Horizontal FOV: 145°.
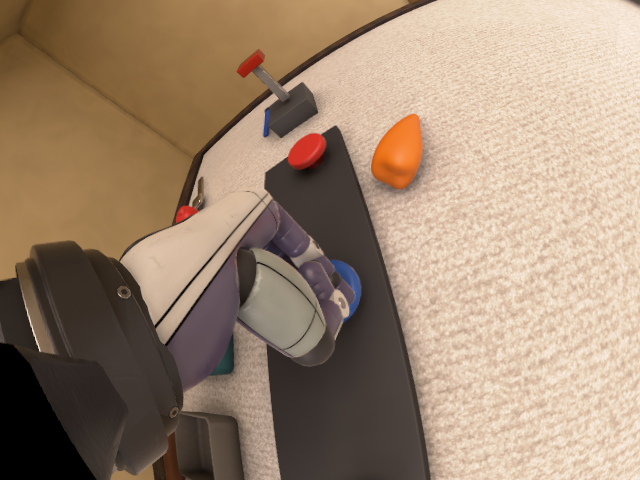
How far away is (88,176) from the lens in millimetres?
1137

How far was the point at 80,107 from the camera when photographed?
111.7cm

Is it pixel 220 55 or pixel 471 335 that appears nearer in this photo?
pixel 471 335

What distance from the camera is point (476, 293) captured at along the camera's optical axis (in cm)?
15.3

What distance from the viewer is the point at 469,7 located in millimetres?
291

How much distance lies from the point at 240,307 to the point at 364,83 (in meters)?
0.40

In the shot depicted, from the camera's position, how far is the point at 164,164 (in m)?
1.79

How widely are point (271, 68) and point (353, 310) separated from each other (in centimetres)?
198.5

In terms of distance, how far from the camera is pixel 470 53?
244 millimetres

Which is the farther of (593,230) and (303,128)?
(303,128)

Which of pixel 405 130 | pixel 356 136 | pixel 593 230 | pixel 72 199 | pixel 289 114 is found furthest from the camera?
pixel 72 199

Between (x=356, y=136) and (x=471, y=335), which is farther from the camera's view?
(x=356, y=136)

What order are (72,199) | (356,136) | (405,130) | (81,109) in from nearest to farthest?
(405,130), (356,136), (72,199), (81,109)

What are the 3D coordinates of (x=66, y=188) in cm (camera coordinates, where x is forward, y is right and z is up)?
(97.2, -157.0, 31.9)

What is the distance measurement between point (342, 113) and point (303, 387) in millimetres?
351

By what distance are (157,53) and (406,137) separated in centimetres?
211.1

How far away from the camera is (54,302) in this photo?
0.03m

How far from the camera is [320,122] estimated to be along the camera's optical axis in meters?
0.36

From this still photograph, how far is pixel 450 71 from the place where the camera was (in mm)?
252

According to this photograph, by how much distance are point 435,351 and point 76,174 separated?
6.423ft

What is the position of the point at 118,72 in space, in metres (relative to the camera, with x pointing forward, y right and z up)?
(1.234, -1.612, 1.340)

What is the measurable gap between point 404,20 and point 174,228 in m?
0.63

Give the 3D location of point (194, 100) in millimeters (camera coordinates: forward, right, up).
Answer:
(1661, -1022, 1136)
